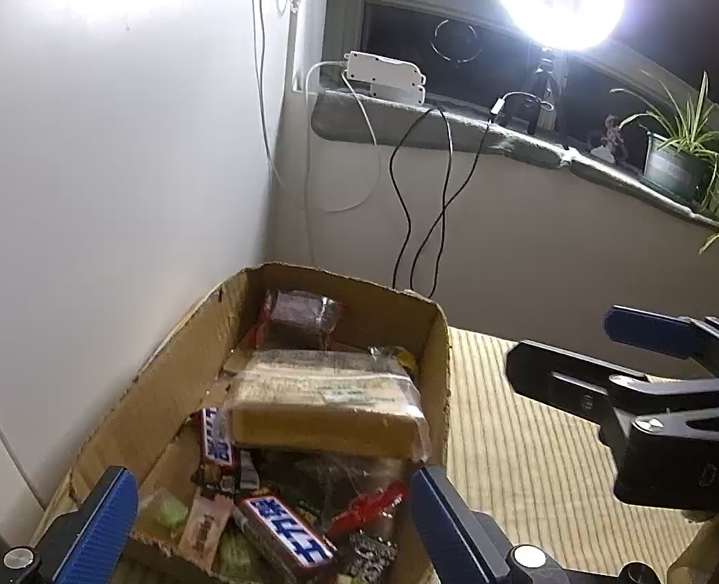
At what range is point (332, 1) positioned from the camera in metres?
1.125

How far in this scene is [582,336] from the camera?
79.1 centimetres

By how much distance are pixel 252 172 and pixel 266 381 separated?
39.8 cm

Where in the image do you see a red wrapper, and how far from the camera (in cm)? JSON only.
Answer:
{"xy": [300, 313], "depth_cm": 34.5}

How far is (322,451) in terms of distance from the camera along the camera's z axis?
225mm

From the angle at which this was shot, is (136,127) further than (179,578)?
Yes

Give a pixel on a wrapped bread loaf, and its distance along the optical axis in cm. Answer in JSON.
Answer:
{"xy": [327, 413], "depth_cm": 22.7}

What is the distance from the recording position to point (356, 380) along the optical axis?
260mm

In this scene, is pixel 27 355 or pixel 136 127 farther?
pixel 136 127

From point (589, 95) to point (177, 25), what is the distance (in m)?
1.436

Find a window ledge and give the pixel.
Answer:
(496, 135)

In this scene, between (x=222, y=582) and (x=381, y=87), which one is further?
(x=381, y=87)

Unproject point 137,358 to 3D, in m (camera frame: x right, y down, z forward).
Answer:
(-0.183, 0.052, 0.317)

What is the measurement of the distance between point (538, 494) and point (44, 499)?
1.136 feet

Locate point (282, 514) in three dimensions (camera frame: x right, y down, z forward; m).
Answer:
(-0.036, 0.112, 0.192)

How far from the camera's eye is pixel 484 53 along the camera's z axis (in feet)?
5.811

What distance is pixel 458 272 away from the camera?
757 millimetres

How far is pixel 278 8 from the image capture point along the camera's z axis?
51.3cm

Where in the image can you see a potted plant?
[677, 154]

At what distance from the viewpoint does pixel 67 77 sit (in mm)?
169

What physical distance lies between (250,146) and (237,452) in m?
0.423

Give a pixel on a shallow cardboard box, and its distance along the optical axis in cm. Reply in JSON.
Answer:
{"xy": [172, 375], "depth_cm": 24.8}
